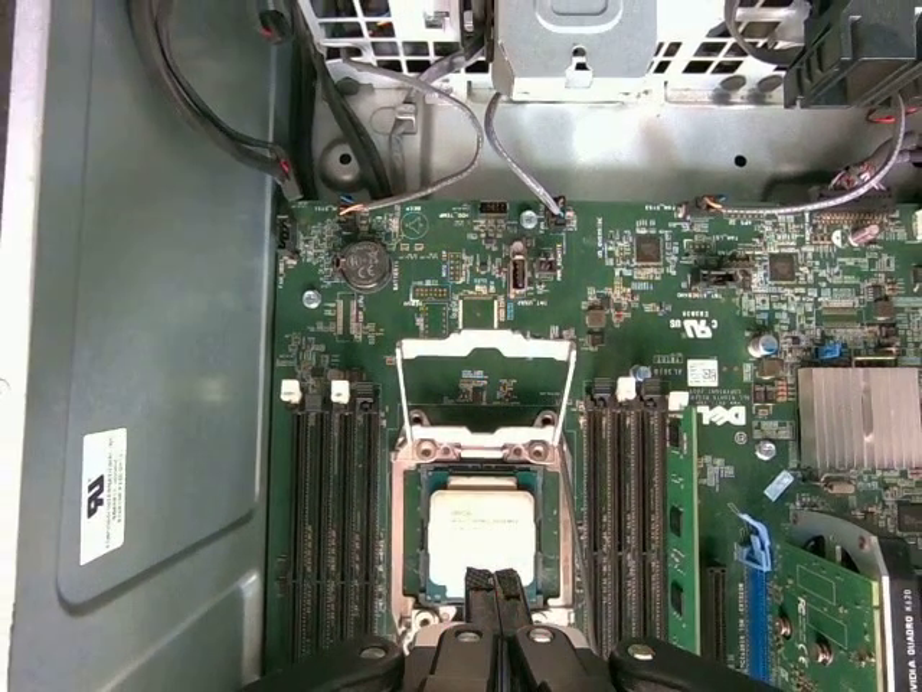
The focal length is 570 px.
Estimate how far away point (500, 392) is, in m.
0.244
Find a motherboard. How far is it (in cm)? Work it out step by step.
Pixel: (644, 407)
Endpoints: (593, 641), (596, 203)
Size in pixels = √((596 - 593)² + (641 - 203)²) = 438 px
Physical size ≈ 18.5 cm
Depth = focal length · physical size / size in pixels = 570 · 18.5 / 438 = 24.1 cm
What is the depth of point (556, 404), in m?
0.243
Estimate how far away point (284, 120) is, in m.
0.259
